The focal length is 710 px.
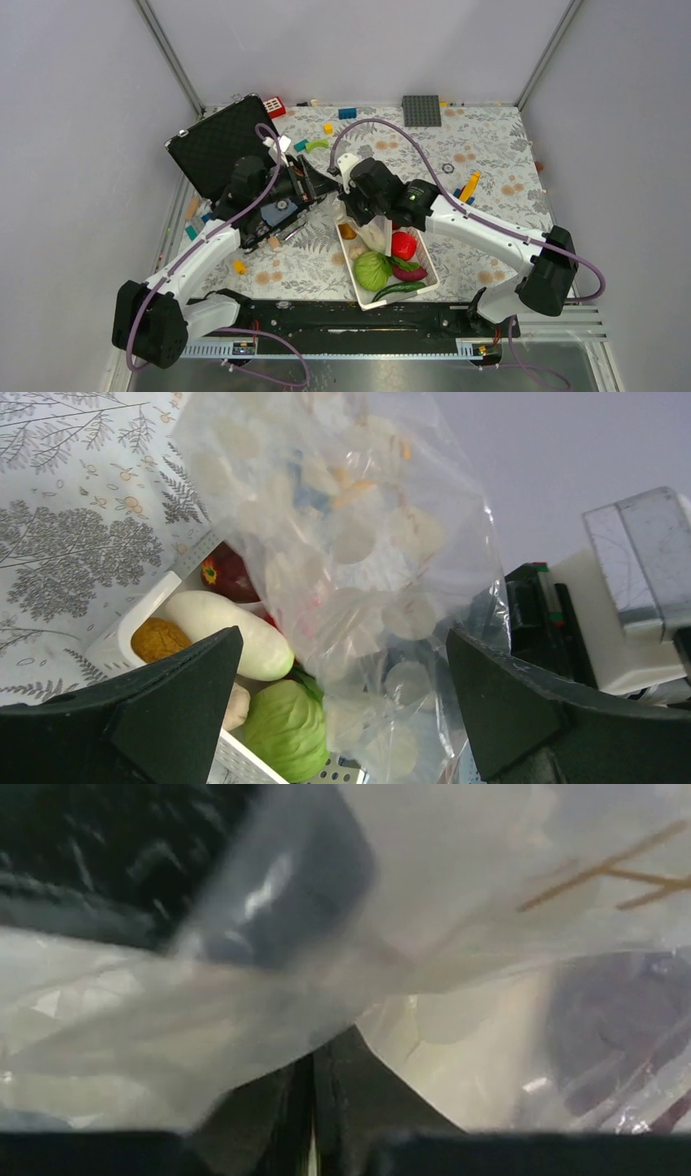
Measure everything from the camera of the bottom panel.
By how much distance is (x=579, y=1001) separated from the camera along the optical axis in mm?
325

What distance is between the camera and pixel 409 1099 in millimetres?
88

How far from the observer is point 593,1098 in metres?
0.328

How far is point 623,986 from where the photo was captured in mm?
325

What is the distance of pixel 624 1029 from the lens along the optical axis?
0.327 metres

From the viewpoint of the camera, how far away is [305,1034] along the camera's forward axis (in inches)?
4.56

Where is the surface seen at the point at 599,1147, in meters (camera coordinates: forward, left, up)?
(0.034, -0.012, -0.008)

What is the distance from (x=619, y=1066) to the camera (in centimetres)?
32.7

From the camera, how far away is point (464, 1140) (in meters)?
0.034

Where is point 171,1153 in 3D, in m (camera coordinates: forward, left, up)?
(0.034, 0.008, -0.008)

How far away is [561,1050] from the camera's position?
1.075 ft

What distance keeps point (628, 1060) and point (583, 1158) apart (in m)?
0.316

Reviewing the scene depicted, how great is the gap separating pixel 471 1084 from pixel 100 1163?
29.9 cm

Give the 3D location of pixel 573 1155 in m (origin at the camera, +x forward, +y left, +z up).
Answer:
(0.034, -0.011, -0.008)
